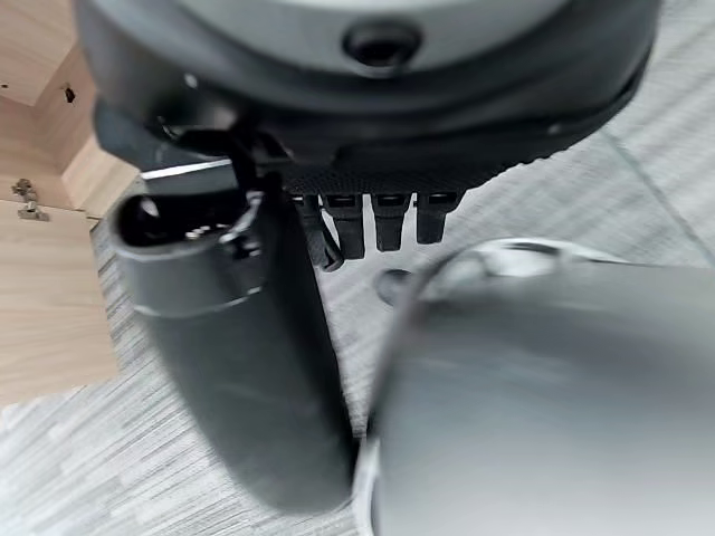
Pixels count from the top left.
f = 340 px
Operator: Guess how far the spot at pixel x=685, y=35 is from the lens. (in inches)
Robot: 17.9in.
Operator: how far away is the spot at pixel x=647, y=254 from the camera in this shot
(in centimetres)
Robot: 47.9cm.
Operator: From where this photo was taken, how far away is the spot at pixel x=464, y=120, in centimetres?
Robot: 5.2cm.
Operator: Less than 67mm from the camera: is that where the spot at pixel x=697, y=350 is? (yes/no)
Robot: No.
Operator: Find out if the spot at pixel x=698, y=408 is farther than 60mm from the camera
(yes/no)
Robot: Yes.
